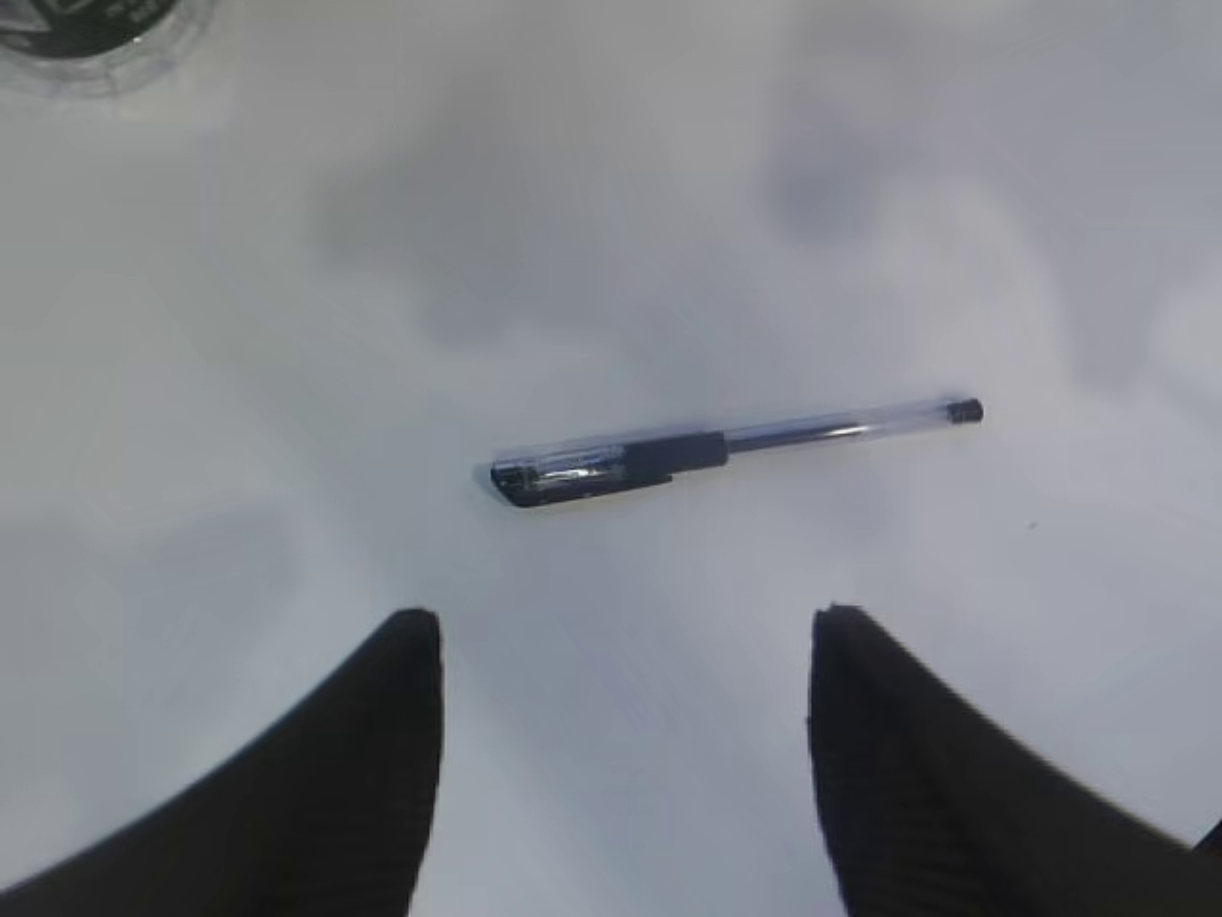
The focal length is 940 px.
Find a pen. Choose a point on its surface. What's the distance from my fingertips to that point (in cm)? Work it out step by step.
Where the fingertips would meet: pixel (629, 674), depth ≈ 12.0 cm
Pen: pixel (566, 472), depth ≈ 26.4 cm
Ahead = object depth - fingertip depth = 26.4 - 12.0 = 14.4 cm
Right of the fingertips ≈ -1.5 cm
Down from the fingertips ≈ -1.9 cm
Distance = √(ahead² + right² + down²) = √(14.4² + (-1.5)² + (-1.9)²) = 14.6 cm
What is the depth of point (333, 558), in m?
0.255
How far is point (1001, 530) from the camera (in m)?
0.291
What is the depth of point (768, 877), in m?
0.267
